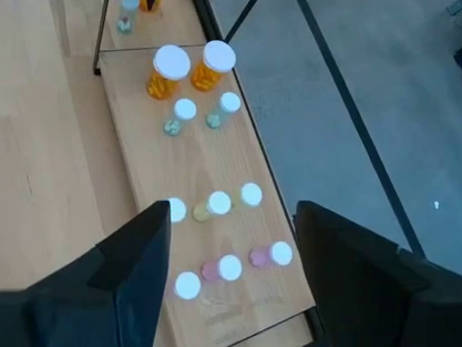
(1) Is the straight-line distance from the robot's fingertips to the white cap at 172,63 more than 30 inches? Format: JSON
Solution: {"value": false}
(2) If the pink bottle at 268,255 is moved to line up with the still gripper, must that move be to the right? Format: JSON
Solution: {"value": false}
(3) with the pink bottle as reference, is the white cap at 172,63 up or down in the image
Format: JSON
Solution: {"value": "up"}
